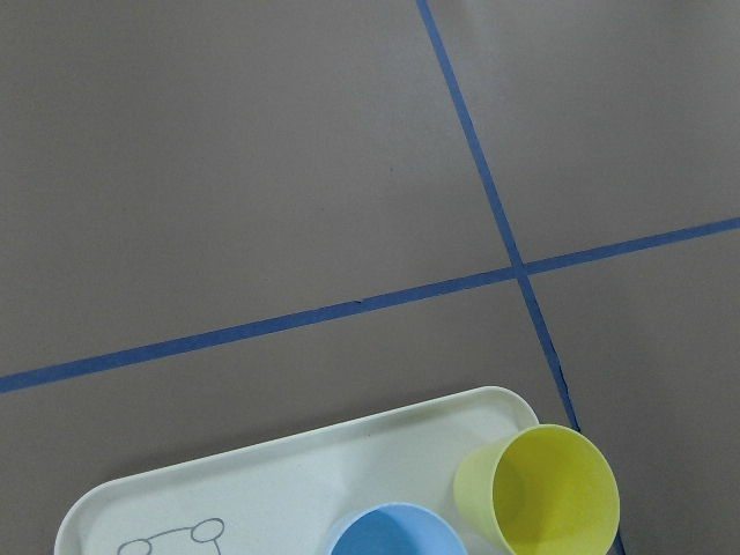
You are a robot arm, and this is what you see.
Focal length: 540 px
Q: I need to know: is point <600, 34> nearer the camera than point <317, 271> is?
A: no
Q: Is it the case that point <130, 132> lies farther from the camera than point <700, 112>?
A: no
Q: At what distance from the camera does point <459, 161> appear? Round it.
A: 44 cm
